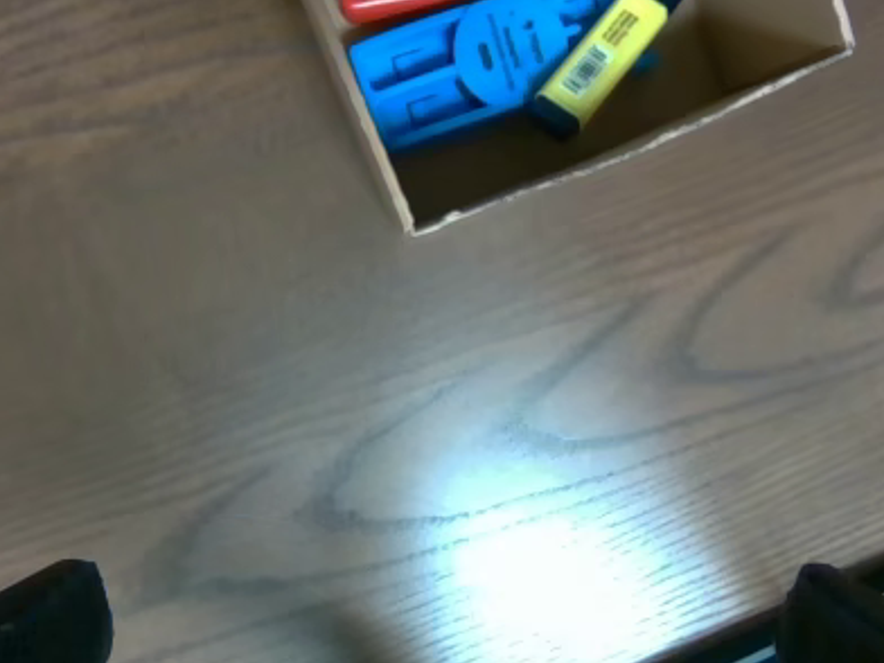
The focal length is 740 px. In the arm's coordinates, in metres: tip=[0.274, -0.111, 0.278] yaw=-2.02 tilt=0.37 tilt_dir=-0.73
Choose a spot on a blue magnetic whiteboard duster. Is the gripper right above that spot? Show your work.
Blue magnetic whiteboard duster: pixel (449, 71)
Spot straight below the gripper: (378, 349)
Offset right in the picture ≈ 0.032 m
Offset up in the picture ≈ 0.134 m
Picture right, in the arm's axes = (cos(yaw), sin(yaw)) = (cos(-2.02), sin(-2.02)) = (-0.434, -0.901)
Picture up, in the arm's axes = (-sin(yaw), cos(yaw)) = (0.901, -0.434)
Move = offset right × picture right + offset up × picture up = 0.032 × (-0.434, -0.901) + 0.134 × (0.901, -0.434) = (0.107, -0.087) m
Target = tip + move = (0.274, -0.111) + (0.107, -0.087) = (0.381, -0.198) m
Length of the move = √(0.107² + (-0.087)²) = 0.138 m
Lined up (within 0.02 m)? 0.138 ≥ 0.02, so no
